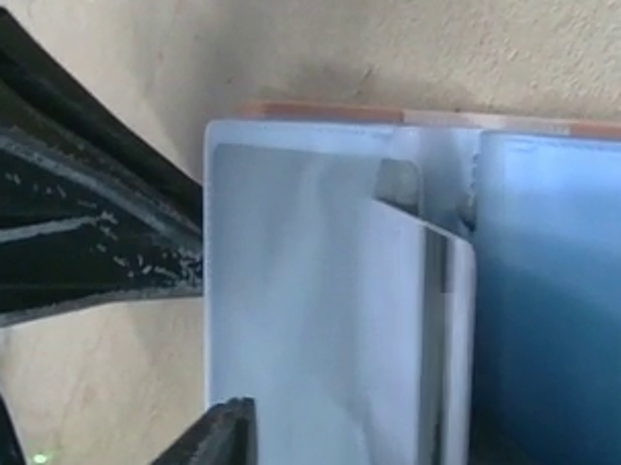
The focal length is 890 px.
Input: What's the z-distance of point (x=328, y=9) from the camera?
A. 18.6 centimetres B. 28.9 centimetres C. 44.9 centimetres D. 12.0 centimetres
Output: A
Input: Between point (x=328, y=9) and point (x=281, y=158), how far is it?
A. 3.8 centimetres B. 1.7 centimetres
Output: A
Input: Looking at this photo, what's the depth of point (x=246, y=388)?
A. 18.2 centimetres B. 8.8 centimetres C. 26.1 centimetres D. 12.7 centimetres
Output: A
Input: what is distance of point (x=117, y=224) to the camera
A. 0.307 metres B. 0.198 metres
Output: B
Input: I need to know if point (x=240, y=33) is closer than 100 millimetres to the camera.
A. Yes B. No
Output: B
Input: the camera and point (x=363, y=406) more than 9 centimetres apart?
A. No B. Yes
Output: B
